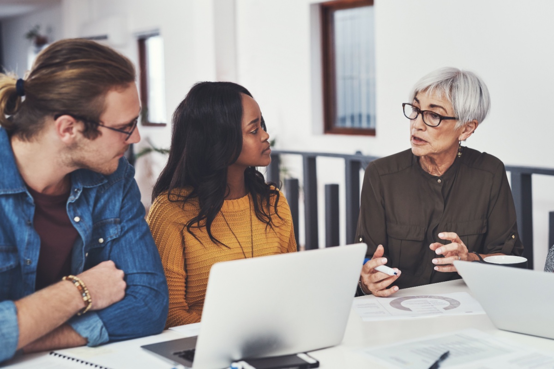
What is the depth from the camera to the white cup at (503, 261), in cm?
167.2
